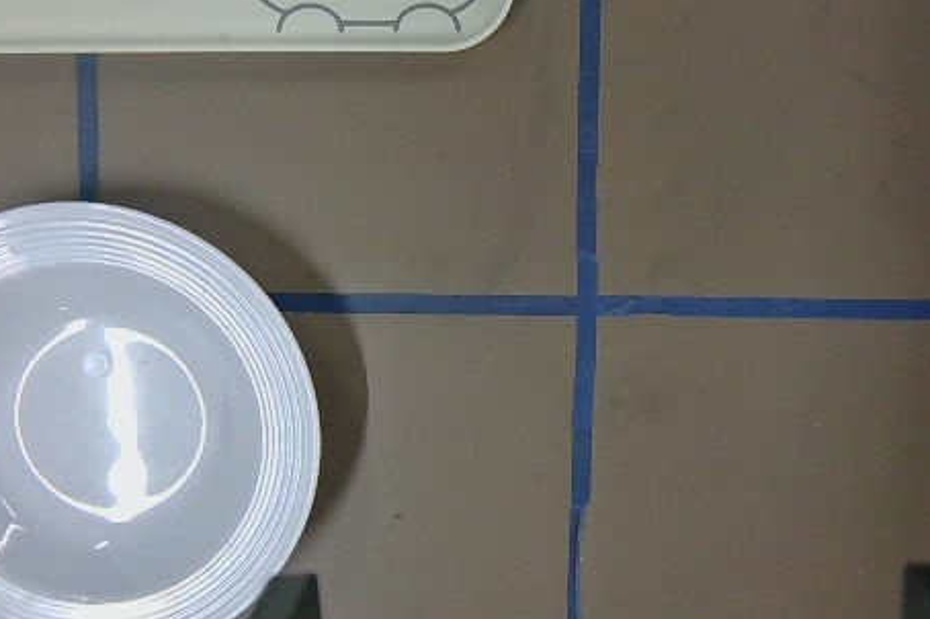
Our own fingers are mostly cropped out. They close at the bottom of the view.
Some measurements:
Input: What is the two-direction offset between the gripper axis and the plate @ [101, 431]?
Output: Move 0.230 metres left and 0.070 metres down.
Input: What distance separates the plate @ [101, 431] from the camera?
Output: Approximately 0.477 metres.
